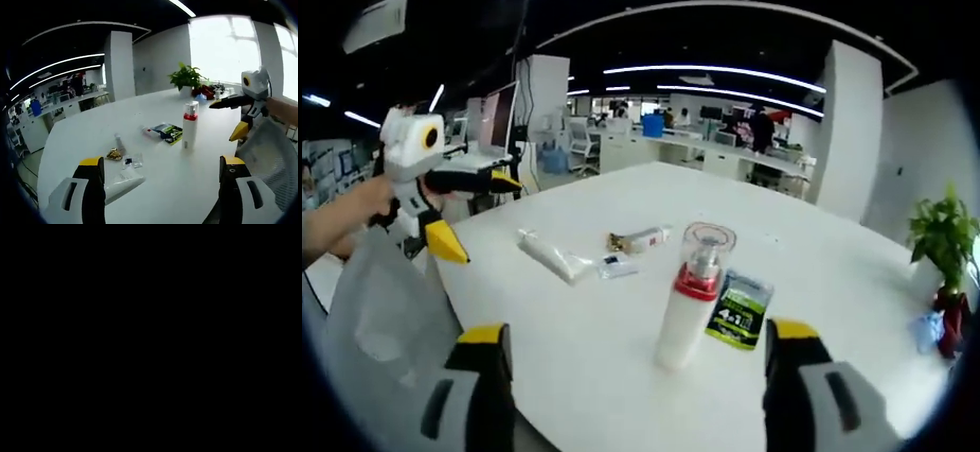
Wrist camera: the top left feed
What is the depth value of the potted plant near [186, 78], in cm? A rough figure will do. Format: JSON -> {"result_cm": 90}
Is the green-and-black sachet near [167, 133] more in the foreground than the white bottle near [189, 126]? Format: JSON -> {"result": false}
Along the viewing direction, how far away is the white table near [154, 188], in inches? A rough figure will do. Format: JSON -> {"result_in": 8}
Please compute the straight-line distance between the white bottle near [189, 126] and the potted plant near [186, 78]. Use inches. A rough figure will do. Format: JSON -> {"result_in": 30}
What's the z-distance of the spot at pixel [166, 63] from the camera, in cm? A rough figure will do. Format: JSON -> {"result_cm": 259}
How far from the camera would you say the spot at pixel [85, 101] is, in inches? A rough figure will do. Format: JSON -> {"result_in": 109}
